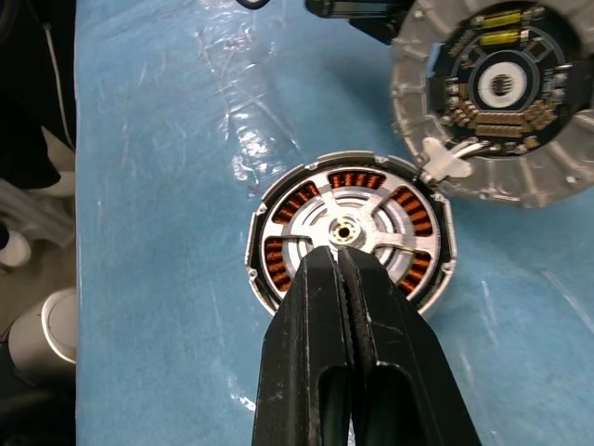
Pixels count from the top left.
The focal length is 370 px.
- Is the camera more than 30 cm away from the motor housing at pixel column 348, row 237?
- no
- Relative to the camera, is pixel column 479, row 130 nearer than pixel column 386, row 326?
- no
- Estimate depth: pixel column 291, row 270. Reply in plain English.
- Roughly 16.5 cm.
